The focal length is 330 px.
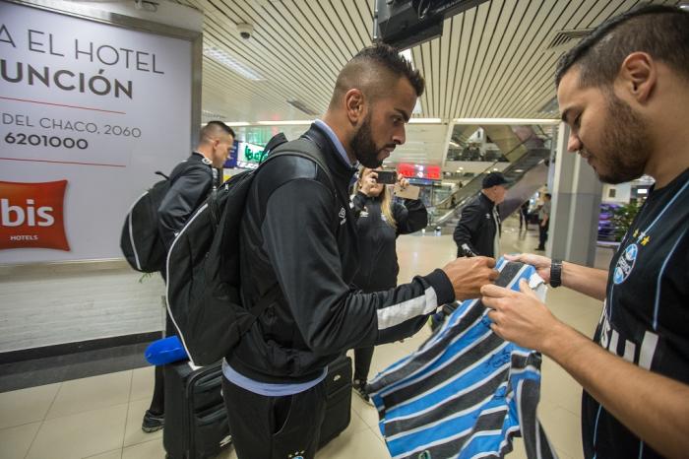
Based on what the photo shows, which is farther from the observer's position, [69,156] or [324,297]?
[69,156]

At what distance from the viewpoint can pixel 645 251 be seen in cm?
73

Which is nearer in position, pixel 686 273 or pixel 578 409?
pixel 686 273

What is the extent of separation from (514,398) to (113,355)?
359 centimetres

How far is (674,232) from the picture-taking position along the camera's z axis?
2.23 ft

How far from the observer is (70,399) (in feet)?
8.32

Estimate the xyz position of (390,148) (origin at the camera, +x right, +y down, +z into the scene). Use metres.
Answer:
(0.15, -0.27, 1.09)

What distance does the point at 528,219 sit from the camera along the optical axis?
17.8 m

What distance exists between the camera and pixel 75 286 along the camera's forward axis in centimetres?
315

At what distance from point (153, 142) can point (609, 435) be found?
3.85 m

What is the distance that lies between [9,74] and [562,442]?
508 cm

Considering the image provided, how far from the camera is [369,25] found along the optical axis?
439 centimetres

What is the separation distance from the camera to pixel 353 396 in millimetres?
2654

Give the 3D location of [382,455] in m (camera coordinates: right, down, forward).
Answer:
(0.24, 1.43, 2.08)

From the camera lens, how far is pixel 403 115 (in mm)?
1063

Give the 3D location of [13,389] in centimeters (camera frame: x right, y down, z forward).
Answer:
(-265, 128, 262)

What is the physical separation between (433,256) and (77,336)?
7541 millimetres

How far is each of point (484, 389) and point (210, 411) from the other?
1479 millimetres

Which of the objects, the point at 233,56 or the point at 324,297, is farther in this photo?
the point at 233,56

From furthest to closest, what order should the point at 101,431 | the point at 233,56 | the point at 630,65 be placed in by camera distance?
the point at 233,56, the point at 101,431, the point at 630,65

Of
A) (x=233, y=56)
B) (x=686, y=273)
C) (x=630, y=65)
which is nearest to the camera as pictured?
(x=686, y=273)

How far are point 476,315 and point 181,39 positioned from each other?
148 inches

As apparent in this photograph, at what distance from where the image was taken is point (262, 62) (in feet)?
18.3
